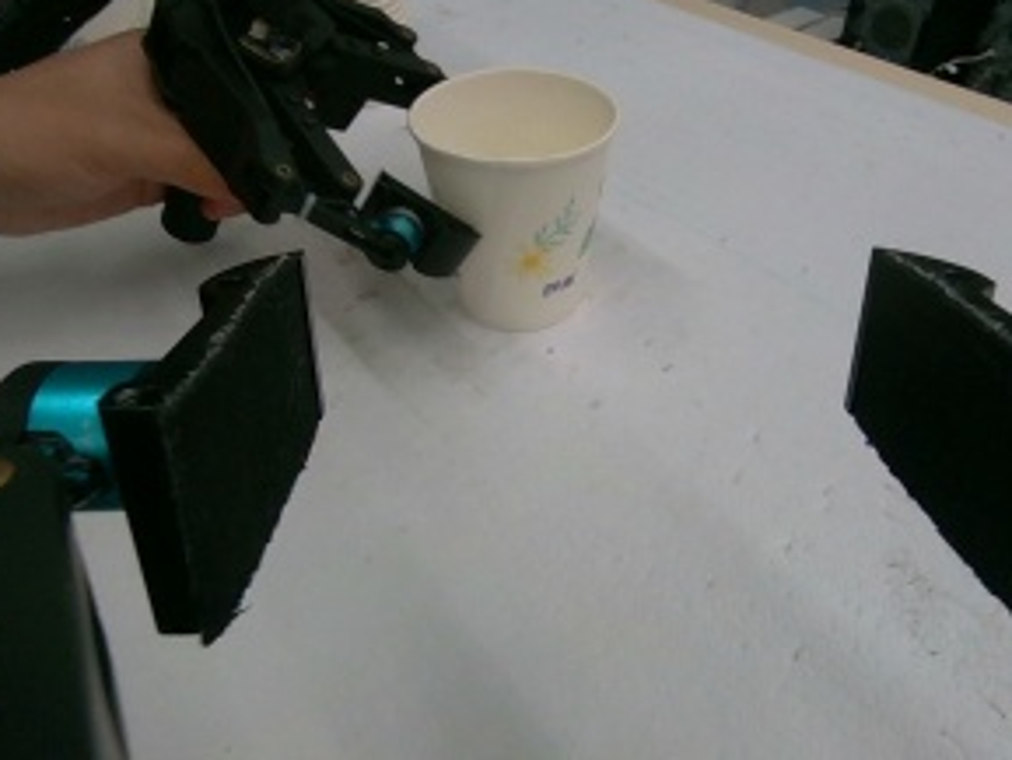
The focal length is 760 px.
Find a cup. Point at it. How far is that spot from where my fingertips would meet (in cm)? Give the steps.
Where the fingertips would meet: pixel (584, 383), depth ≈ 11.2 cm
Cup: pixel (513, 124), depth ≈ 29.4 cm
Ahead = object depth - fingertip depth = 29.4 - 11.2 = 18.2 cm
Right of the fingertips ≈ -1.3 cm
Down from the fingertips ≈ -8.9 cm
Straight-line distance = sqrt(ahead^2 + right^2 + down^2) = sqrt(18.2^2 + (-1.3)^2 + (-8.9)^2) = 20.3 cm
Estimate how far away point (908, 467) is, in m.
0.10
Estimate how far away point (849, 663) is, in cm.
20.3
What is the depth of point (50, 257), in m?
0.34
